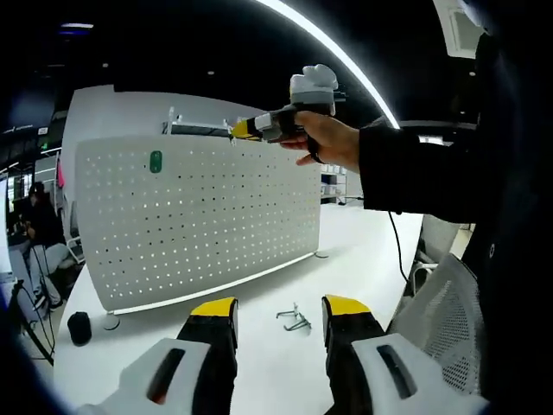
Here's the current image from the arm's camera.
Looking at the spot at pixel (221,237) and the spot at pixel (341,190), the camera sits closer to the spot at pixel (221,237).
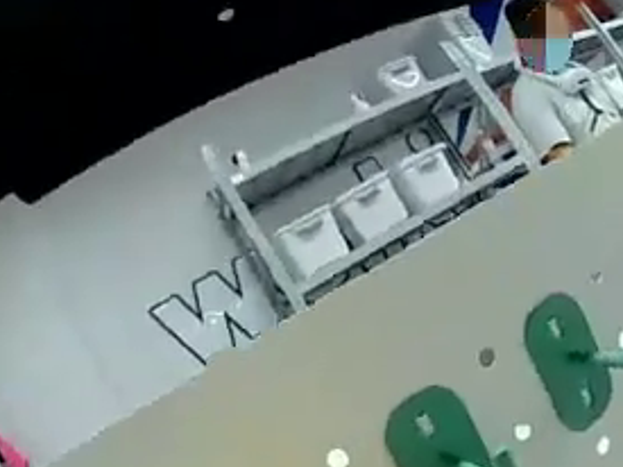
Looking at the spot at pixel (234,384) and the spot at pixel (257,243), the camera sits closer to the spot at pixel (234,384).
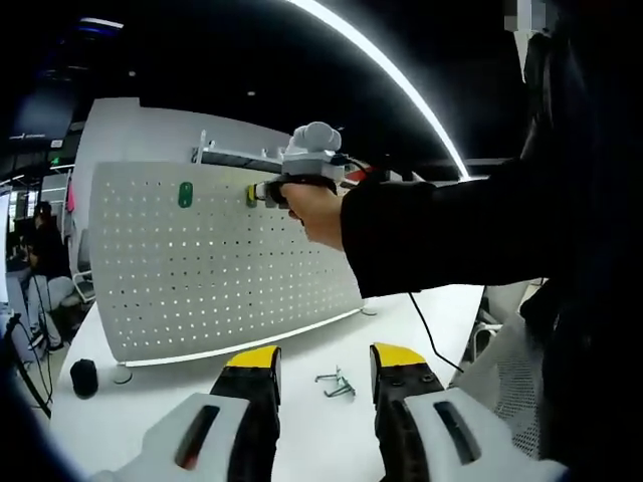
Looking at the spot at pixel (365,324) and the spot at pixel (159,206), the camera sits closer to the spot at pixel (159,206).
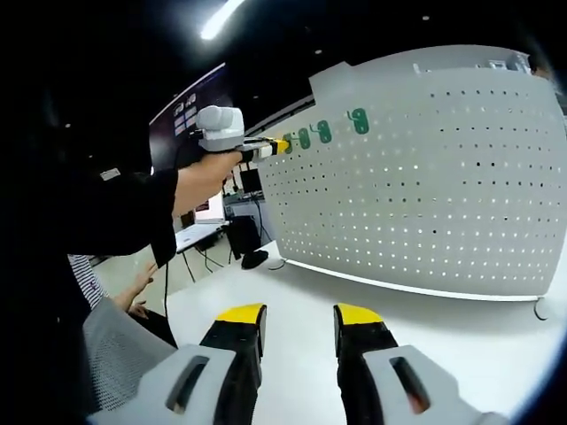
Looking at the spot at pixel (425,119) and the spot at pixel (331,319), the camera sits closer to the spot at pixel (425,119).
